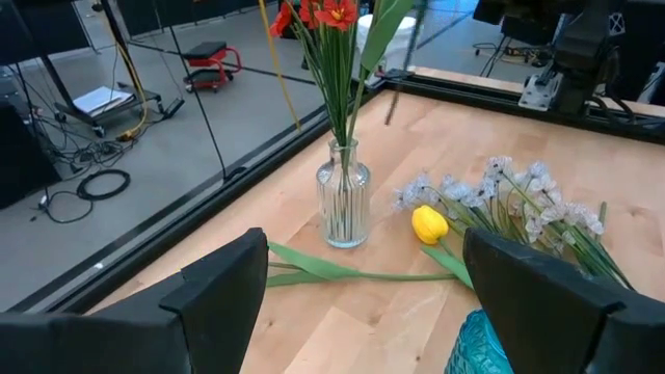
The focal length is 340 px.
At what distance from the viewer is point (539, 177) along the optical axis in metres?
0.401

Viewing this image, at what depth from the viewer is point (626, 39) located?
85.9 cm

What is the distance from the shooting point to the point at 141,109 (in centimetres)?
277.6

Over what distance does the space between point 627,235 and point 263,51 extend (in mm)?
4123

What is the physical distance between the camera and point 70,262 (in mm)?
1551

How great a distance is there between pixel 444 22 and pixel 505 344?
4956 millimetres

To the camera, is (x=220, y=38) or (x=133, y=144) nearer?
(x=133, y=144)

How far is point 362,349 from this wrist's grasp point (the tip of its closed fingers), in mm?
230

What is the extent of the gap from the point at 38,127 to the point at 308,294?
8.317 ft

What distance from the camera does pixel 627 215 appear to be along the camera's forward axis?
16.77 inches

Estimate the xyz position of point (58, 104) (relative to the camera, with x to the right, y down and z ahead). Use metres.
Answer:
(-2.117, -0.656, 2.549)

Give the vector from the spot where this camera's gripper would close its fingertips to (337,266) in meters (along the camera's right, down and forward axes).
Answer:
(-0.008, 0.063, 0.252)

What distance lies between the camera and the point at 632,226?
41.1 cm

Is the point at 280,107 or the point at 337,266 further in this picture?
the point at 280,107

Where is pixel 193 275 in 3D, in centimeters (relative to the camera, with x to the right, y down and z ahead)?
(-3.1, 1.9, 7.3)

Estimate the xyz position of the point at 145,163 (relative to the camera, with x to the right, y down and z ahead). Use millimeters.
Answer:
(-1234, -173, 2183)

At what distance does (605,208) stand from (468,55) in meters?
3.429

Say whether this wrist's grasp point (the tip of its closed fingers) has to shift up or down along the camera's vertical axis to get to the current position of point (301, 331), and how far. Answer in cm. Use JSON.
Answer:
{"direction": "down", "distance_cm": 11.5}

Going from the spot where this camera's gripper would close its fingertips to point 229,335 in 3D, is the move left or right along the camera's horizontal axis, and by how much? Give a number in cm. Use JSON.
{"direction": "left", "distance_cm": 3.5}

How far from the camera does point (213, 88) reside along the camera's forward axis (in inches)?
123.53

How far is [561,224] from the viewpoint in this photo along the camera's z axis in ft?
1.256

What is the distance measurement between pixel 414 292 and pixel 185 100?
3.103 meters

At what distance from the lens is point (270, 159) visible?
53.1 centimetres

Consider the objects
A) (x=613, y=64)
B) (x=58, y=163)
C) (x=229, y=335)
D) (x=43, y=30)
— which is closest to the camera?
(x=229, y=335)

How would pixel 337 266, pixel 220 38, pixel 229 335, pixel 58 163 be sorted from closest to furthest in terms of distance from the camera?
pixel 229 335
pixel 337 266
pixel 58 163
pixel 220 38

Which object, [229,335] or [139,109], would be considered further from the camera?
[139,109]

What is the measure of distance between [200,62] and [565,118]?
3143 mm
